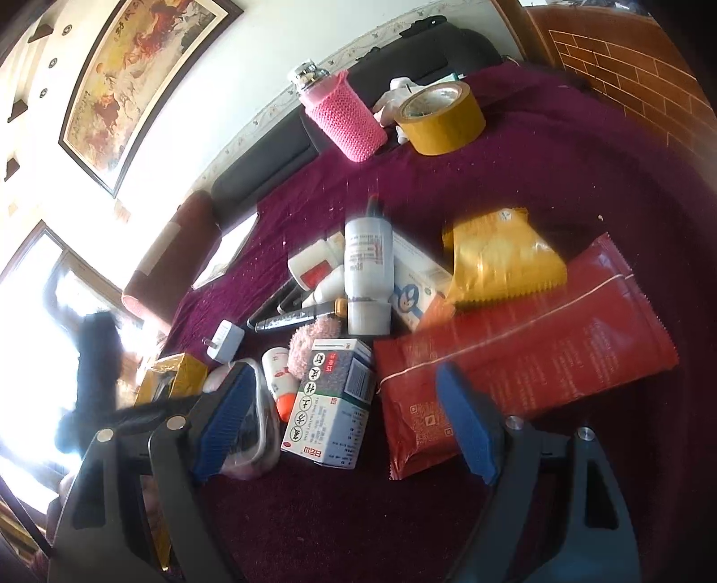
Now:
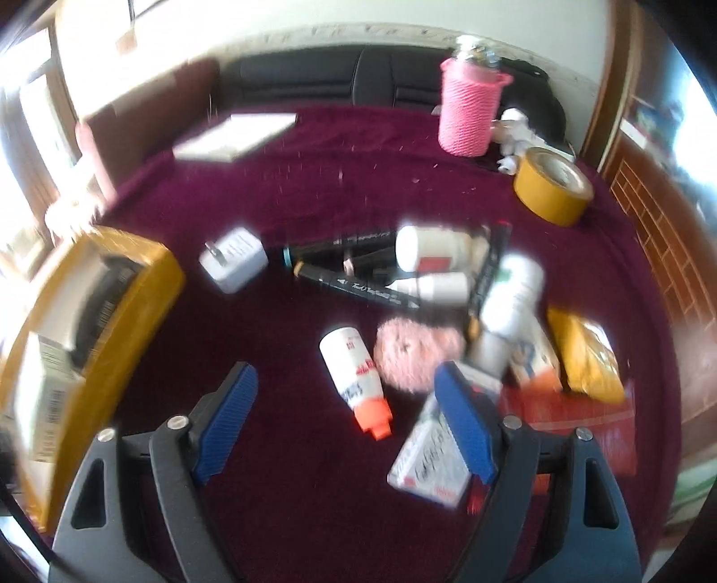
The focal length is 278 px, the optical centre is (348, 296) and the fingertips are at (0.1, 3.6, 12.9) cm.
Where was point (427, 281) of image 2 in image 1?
[318, 288]
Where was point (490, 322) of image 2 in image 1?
[347, 292]
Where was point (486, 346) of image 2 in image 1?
[350, 314]
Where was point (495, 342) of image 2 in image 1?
[354, 307]
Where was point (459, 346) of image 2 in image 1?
[325, 327]
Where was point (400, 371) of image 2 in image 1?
[296, 365]
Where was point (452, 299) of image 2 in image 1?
[337, 290]
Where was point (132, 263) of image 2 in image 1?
[173, 372]
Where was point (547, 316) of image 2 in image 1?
[443, 244]
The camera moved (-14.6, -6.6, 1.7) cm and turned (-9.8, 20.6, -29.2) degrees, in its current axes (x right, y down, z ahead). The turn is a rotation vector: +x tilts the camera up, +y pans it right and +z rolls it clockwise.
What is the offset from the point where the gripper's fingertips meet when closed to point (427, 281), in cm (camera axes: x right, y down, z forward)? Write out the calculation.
Match in image 1: (318, 288)
Lens distortion: small
Corrected for the turn = (318, 288) rotated by (9.8, -20.6, 29.2) degrees = (232, 195)
Shift in x = 232 - 427 = -195 px
Pixels from centre = 232 - 348 = -116 px
Depth = (focal length * move right - pixels from centre * move ahead) / shift = (278 * (-14.6) - (-116) * 1.7) / (-195) = (-4058.8 - (-197.2)) / (-195) = -3861.6 / (-195) = 19.8 cm
Right of the camera ~ 5.8 cm
Down from the camera ~ -1.1 cm
Offset = (right, down, depth) - fingertips = (5.8, -1.1, 19.8) - (0.1, 3.6, 12.9) = (5.7, -4.7, 6.9) cm
Would the fingertips close on that exact spot? no
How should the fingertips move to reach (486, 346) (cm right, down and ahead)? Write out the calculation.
Match in image 1: (350, 314)
Lens distortion: noticeable, but triangulation still works here
Corrected for the turn = (350, 314) rotated by (9.8, -20.6, 29.2) degrees = (253, 240)
Shift in x = 253 - 486 = -233 px
Pixels from centre = 253 - 348 = -95 px
Depth = (focal length * move right - pixels from centre * move ahead) / shift = (278 * (-14.6) - (-95) * 1.7) / (-233) = (-4058.8 - (-161.5)) / (-233) = -3897.3 / (-233) = 16.7 cm
Right of the camera ~ 9.3 cm
Down from the camera ~ 3.3 cm
Offset = (right, down, depth) - fingertips = (9.3, 3.3, 16.7) - (0.1, 3.6, 12.9) = (9.2, -0.3, 3.8) cm
Would the fingertips close on that exact spot? no
